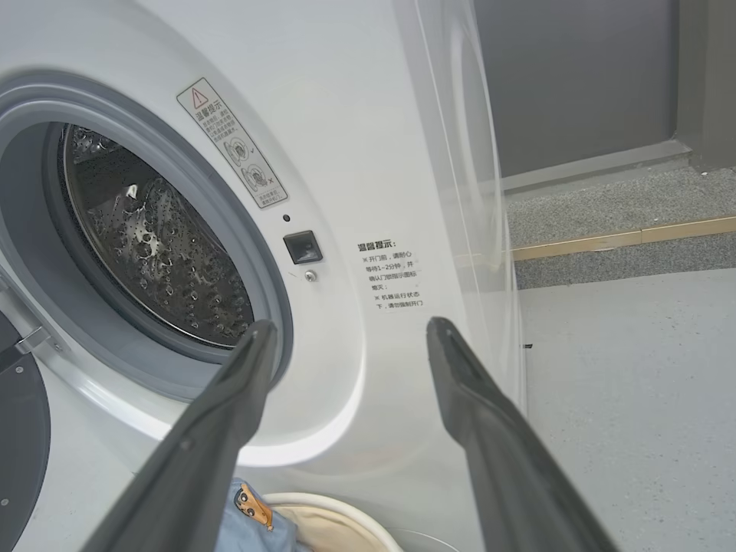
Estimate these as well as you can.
> camera to the tan strip located at (x=668, y=231) distance pls
Give it in cm. No need to be exact. Format: JSON
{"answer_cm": 79}
> camera to the point at (x=327, y=244) distance pls
Give it in cm. No need to be exact. Format: JSON
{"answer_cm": 25}
> camera to the point at (x=392, y=47) distance pls
Give it in cm. No need to be exact. Format: JSON
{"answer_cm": 16}
> camera to the point at (x=23, y=78) distance pls
Give it in cm. No need to be exact. Format: JSON
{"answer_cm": 24}
> camera to the point at (x=311, y=313) distance pls
Give it in cm. No need to be exact. Format: JSON
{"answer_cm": 29}
> camera to the point at (x=309, y=449) distance pls
Give it in cm. No need to be exact. Format: JSON
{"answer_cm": 38}
> Which is the far one, the point at (x=501, y=119) or the point at (x=444, y=33)? Format: JSON
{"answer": "point at (x=501, y=119)"}
